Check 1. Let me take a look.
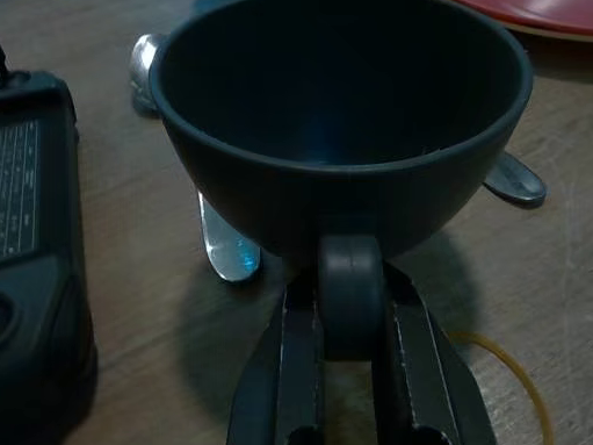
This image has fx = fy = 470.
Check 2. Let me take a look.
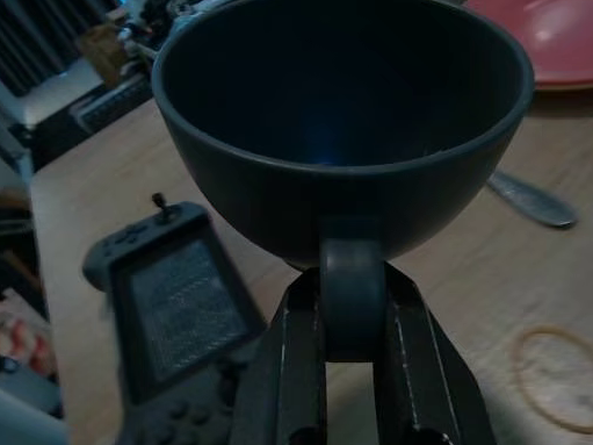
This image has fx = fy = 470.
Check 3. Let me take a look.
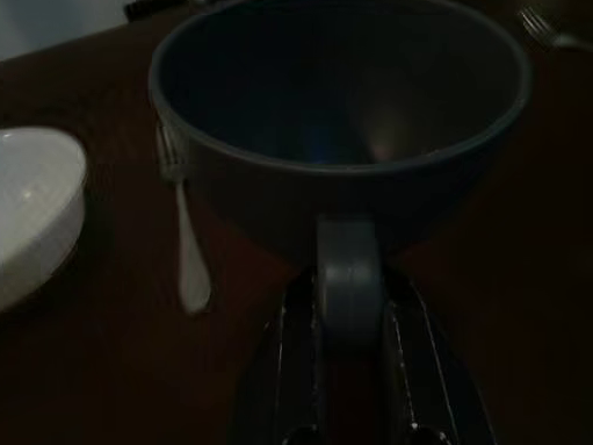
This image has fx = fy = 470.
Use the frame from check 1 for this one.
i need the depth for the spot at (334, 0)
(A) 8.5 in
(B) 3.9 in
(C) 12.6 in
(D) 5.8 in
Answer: (D)
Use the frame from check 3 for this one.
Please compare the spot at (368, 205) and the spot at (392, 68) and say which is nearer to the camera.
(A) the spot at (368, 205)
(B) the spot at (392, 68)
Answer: (A)
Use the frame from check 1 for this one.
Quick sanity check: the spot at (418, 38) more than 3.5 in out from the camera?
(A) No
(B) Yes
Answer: (B)
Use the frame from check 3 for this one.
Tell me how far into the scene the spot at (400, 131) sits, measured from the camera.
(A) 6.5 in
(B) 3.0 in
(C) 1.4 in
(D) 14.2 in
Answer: (A)
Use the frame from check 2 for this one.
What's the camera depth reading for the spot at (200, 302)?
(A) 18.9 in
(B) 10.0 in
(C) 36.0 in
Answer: (B)
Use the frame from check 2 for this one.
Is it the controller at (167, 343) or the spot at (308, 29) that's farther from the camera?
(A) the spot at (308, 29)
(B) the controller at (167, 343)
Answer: (B)
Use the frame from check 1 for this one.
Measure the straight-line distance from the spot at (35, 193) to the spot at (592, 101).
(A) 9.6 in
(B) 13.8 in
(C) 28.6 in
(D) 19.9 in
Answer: (A)
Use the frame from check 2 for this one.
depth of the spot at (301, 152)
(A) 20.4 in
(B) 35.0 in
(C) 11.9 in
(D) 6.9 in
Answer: (D)
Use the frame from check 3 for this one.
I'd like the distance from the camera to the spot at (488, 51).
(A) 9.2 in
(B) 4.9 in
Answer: (B)
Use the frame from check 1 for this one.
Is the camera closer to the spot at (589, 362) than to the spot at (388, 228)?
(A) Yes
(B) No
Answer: (B)
